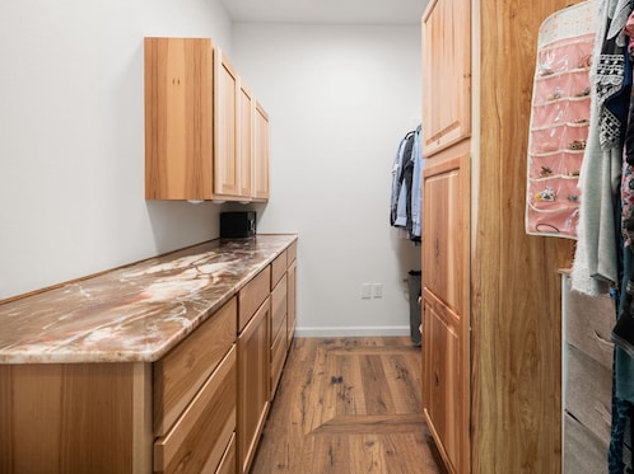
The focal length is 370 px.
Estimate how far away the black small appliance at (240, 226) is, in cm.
305.5
